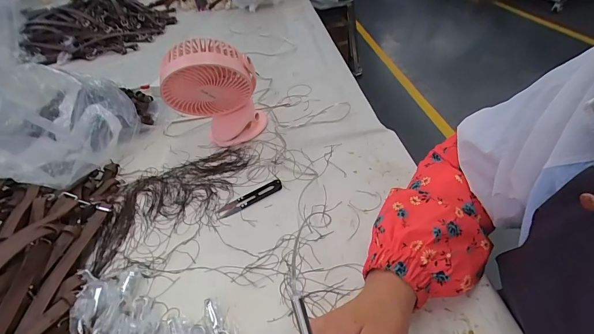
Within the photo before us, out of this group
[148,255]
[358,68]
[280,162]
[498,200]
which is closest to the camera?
[498,200]

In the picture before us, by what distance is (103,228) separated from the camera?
1.534ft

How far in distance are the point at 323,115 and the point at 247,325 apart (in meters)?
0.375

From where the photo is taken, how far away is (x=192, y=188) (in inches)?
20.04

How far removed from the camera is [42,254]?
15.21 inches

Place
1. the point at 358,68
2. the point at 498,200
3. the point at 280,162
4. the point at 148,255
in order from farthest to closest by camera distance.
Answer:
the point at 358,68 → the point at 280,162 → the point at 148,255 → the point at 498,200

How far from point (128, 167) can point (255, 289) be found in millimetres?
340

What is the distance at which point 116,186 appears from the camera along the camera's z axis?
52.1cm

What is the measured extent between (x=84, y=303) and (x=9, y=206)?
0.690 ft

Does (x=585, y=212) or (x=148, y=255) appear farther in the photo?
(x=148, y=255)

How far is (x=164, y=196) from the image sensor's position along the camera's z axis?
0.500 meters

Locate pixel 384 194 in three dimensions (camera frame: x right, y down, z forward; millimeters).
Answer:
(121, 38, 454)

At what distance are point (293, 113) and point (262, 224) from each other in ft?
0.860

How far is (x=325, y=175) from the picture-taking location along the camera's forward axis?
495mm

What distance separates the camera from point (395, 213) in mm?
335

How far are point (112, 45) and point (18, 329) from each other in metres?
0.931

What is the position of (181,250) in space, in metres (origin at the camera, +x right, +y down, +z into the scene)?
(-0.150, 0.109, 0.425)

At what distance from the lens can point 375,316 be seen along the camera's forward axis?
0.826 ft

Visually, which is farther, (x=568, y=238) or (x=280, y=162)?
(x=280, y=162)

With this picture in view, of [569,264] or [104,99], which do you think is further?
[104,99]

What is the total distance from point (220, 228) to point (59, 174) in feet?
0.875

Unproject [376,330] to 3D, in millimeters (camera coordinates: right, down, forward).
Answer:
(59, 122, 244)

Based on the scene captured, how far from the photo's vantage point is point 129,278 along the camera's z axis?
0.385m
